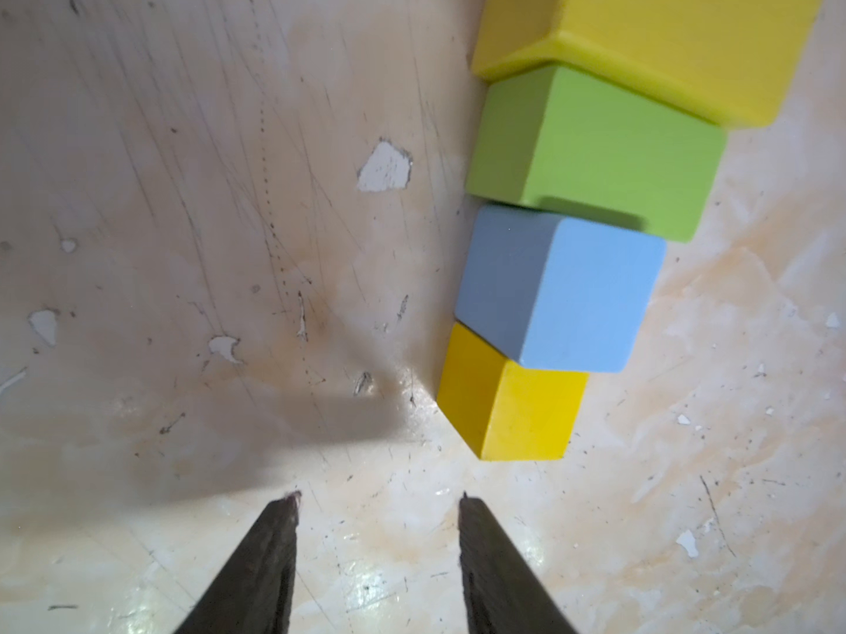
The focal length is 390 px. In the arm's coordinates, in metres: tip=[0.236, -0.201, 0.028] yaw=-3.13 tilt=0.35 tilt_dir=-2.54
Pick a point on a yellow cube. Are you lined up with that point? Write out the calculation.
Yellow cube: pixel (511, 407)
Going straight down, the gripper lands at: (351, 472)
Offset right in the image ≈ 0.032 m
Offset up in the image ≈ 0.028 m
Image right, in the arm's axes = (cos(yaw), sin(yaw)) = (cos(-3.13), sin(-3.13)) = (-1.000, -0.012)
Image up, in the arm's axes = (-sin(yaw), cos(yaw)) = (0.012, -1.000)
Move = offset right · image right + offset up · image up = 0.032 · (-1.000, -0.012) + 0.028 · (0.012, -1.000) = (-0.032, -0.028) m
New position = tip + move = (0.236, -0.201) + (-0.032, -0.028) = (0.204, -0.229) m
Length of the move = √((-0.032)² + (-0.028)²) = 0.043 m
Lined up (within 0.02 m)? 0.043 ≥ 0.02, so no
